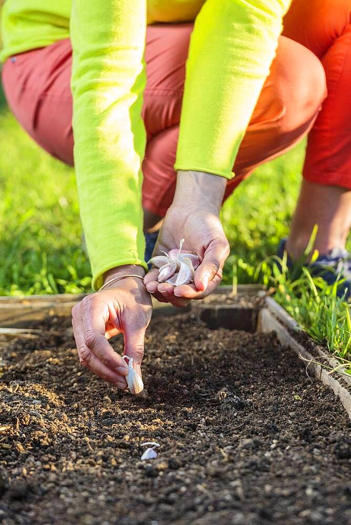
**Estimate the physical length of the garlic clove at pixel x=133, y=377 from the picture.**
Roughly 1.7 inches at its longest.

**Find the true width of the garlic clove at pixel x=133, y=377.**
0.6 inches or so.

